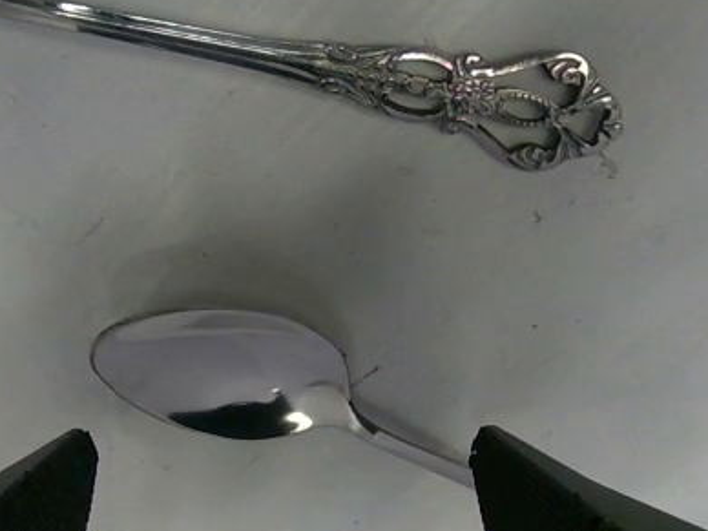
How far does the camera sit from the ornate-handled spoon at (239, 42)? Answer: 4.7 inches
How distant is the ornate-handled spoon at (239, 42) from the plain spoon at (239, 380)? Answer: 2.4 inches
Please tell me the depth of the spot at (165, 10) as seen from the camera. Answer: 4.6 inches
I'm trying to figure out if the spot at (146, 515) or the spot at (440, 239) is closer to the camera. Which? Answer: the spot at (440, 239)
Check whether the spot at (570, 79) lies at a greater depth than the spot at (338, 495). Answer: nope
